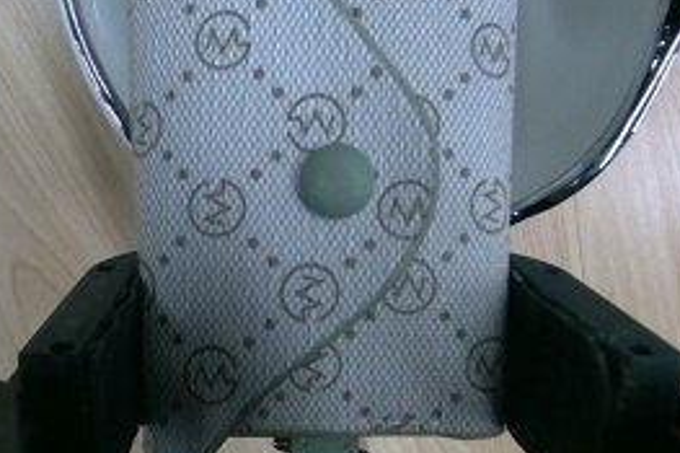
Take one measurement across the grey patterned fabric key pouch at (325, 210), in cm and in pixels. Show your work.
True size ~ 5.4 cm
Endpoints: (140, 210), (508, 210)
Size in pixels = 508 - 140 = 368 px
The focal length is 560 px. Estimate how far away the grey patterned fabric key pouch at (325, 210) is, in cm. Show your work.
Distance = focal length * true size / size in pixels = 560 * 5.4 / 368 = 8.2 cm
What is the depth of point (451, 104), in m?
0.08
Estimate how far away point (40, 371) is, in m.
0.07
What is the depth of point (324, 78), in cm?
7.8
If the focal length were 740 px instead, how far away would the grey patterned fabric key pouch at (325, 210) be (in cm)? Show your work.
Distance = focal length * true size / size in pixels = 740 * 5.4 / 368 = 10.9 cm
